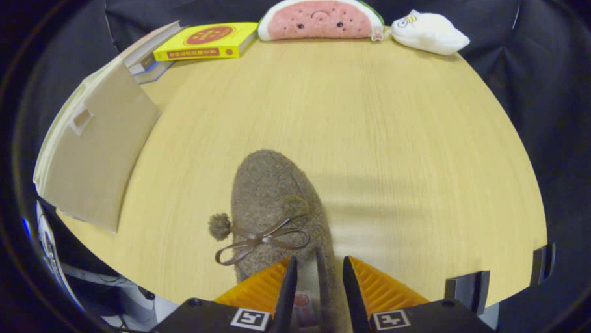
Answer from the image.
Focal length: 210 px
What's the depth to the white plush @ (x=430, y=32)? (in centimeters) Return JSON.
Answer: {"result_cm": 29.9}
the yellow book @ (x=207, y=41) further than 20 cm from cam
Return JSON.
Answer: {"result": true}
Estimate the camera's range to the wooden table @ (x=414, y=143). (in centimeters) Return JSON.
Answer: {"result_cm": 23.5}
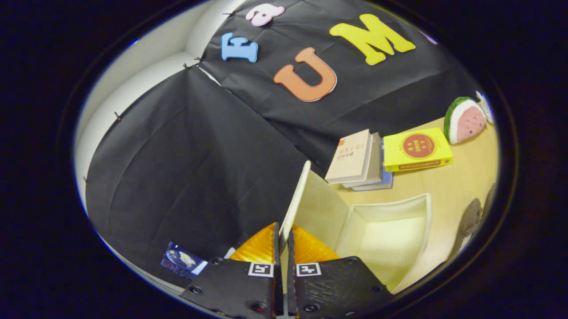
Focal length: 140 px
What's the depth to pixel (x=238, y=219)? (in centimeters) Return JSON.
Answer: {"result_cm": 75.4}
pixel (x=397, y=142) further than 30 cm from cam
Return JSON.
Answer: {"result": true}
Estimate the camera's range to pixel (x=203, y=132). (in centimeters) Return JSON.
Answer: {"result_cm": 75.1}
